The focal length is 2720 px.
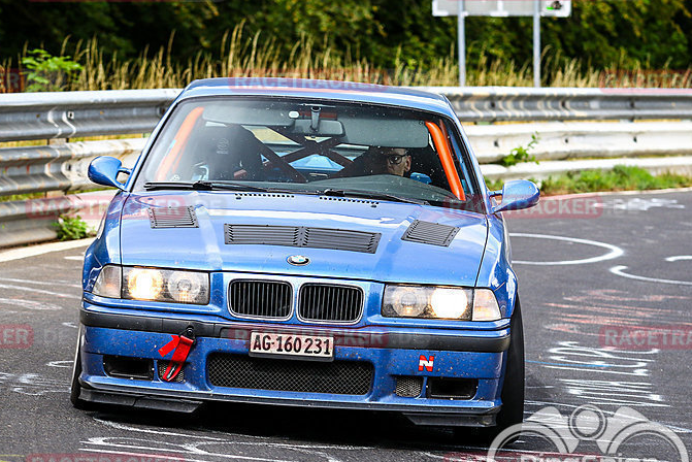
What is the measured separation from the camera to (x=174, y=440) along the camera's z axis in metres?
9.93

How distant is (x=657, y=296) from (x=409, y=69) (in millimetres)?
22932

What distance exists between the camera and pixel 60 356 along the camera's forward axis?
1302 centimetres

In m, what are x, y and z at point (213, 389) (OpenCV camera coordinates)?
(-0.49, 0.58, 9.99)

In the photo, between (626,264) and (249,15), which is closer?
(626,264)

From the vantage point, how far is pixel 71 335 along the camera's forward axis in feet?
46.3

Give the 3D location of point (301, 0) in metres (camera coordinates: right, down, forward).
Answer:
(-1.03, -5.38, 63.34)

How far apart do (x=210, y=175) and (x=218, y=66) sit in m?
52.7

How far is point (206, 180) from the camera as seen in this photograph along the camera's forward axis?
40.2ft

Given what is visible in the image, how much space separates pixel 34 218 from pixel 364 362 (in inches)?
444

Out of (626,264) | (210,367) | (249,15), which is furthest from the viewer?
(249,15)

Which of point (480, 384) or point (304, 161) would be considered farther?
point (304, 161)

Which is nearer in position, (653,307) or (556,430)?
(556,430)

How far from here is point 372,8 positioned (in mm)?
64444

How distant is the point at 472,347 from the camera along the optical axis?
10.1m

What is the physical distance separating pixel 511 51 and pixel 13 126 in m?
57.2

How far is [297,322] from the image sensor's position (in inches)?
391

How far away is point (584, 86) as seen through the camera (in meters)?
43.5

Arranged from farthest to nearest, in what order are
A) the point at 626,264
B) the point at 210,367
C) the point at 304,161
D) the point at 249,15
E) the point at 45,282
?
the point at 249,15
the point at 626,264
the point at 45,282
the point at 304,161
the point at 210,367

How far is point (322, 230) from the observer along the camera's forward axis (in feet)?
35.1

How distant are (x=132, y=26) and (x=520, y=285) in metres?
44.2

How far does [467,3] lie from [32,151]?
71.7 ft

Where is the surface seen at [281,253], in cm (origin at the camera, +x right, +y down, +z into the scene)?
(-24, 8, 1019)
